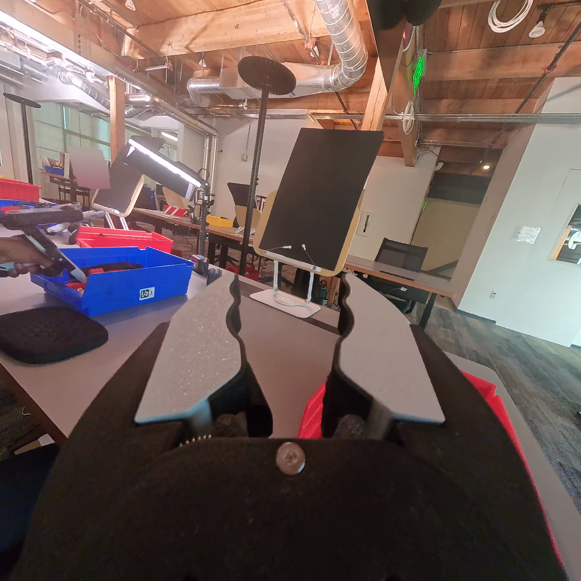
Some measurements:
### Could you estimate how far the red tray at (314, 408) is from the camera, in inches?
11.5 inches

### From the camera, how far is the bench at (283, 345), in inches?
23.1 inches

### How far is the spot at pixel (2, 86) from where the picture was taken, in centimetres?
467.6 centimetres

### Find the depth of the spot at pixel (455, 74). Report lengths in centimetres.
323.4 centimetres

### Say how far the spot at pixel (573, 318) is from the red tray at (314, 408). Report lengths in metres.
5.272 metres

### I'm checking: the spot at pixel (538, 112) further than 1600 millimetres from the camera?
yes

